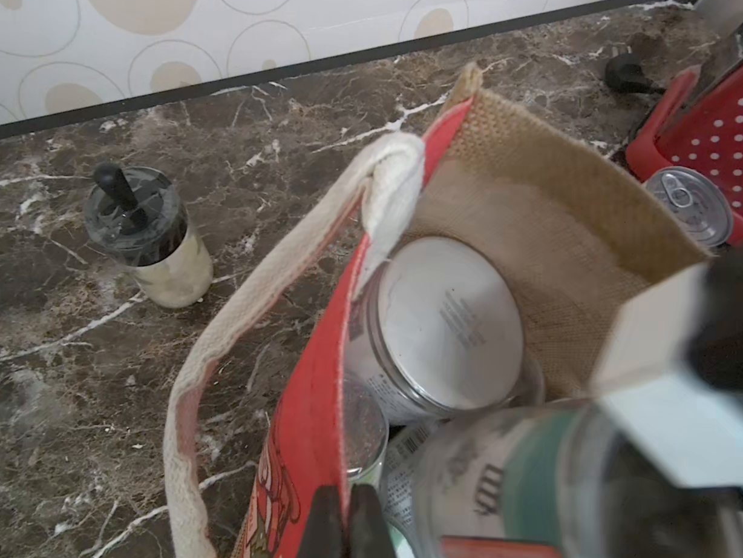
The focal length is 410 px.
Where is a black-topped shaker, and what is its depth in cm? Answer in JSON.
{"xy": [145, 235], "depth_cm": 27.1}
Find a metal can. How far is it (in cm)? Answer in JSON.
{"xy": [689, 202], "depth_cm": 35.4}
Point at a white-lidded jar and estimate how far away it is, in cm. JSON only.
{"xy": [448, 322], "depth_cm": 19.5}
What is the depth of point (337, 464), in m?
0.09
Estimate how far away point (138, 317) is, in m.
0.36
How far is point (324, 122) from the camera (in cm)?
45.3
